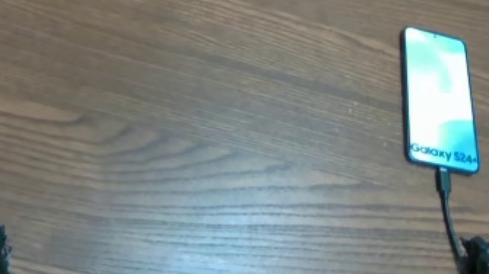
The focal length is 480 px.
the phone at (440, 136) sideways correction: 197 mm to the right
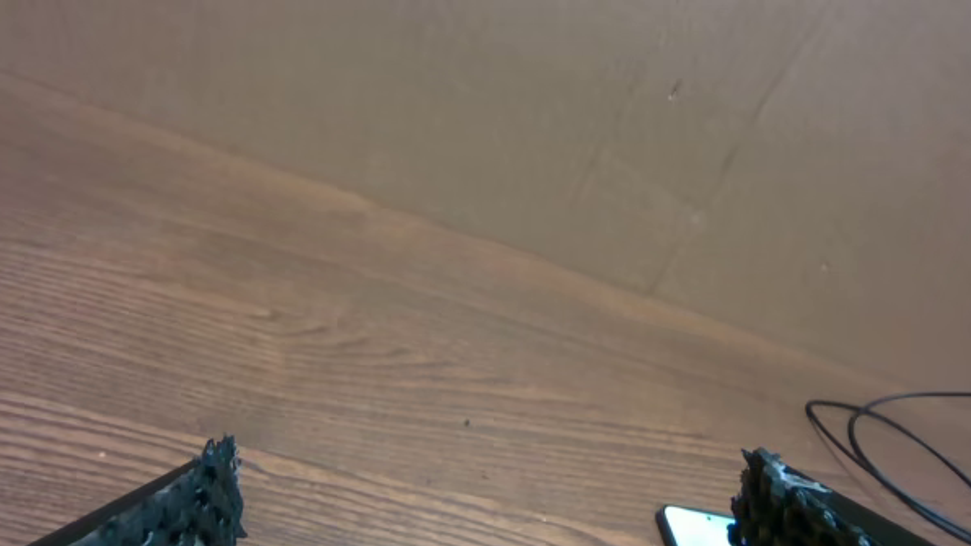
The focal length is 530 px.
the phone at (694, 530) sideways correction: 130 mm to the right
